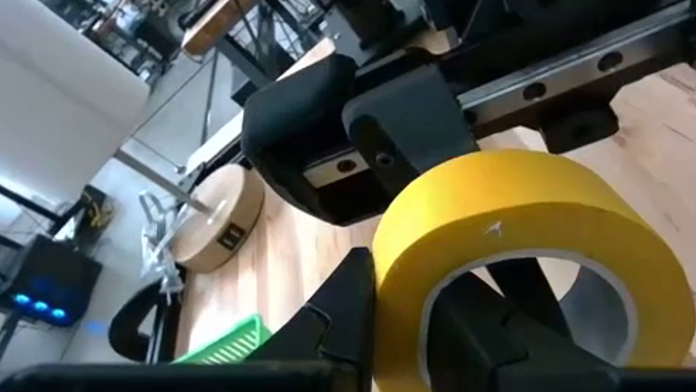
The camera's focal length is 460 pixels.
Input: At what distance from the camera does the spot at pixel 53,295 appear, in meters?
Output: Approximately 3.024 meters.
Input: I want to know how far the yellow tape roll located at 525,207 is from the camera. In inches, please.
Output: Around 2.9 inches.
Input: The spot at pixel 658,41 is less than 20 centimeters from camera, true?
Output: Yes.
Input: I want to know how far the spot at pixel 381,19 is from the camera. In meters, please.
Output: I'd estimate 0.532 meters.
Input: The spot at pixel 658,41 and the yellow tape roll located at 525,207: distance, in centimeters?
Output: Somewhere around 8.1 centimeters.
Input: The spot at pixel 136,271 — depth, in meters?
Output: The camera is 2.906 meters from the spot at pixel 136,271.
